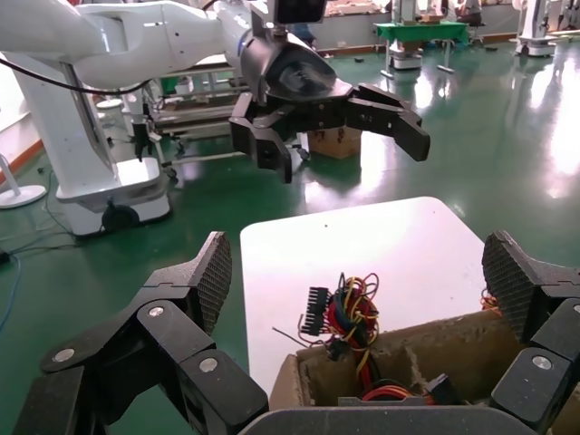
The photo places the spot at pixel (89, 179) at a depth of 2.13 metres.
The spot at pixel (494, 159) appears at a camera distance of 2.51 metres.
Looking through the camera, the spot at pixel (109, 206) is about 2.18 metres away.
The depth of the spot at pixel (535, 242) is 1.78 metres.
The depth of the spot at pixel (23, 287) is 2.00 metres.
